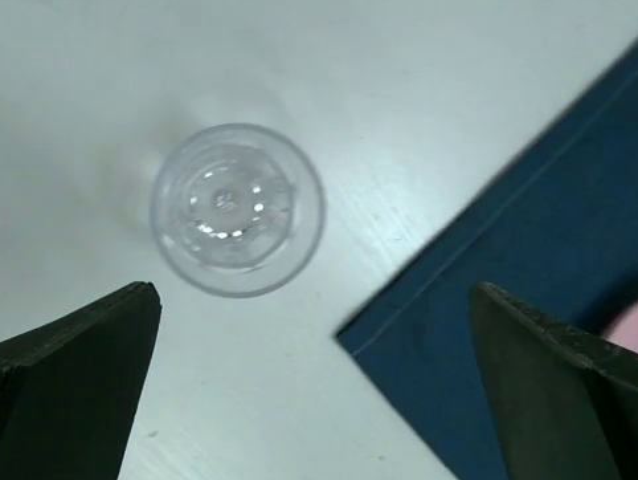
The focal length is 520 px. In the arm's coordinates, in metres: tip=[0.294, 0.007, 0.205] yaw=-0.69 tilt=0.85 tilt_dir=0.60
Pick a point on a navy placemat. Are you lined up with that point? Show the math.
Navy placemat: pixel (626, 202)
Going straight down, the gripper lands at: (234, 237)
Offset right in the picture ≈ 0.313 m
Offset up in the picture ≈ 0.020 m
Picture right, in the arm's axes = (cos(yaw), sin(yaw)) = (cos(-0.69), sin(-0.69)) = (0.771, -0.637)
Picture up, in the arm's axes = (-sin(yaw), cos(yaw)) = (0.637, 0.771)
Move = offset right × picture right + offset up × picture up = 0.313 × (0.771, -0.637) + 0.020 × (0.637, 0.771) = (0.254, -0.184) m
Target = tip + move = (0.294, 0.007) + (0.254, -0.184) = (0.548, -0.177) m
Distance to move = √(0.254² + (-0.184)²) = 0.314 m
Lined up (within 0.02 m)? 0.314 ≥ 0.02, so no
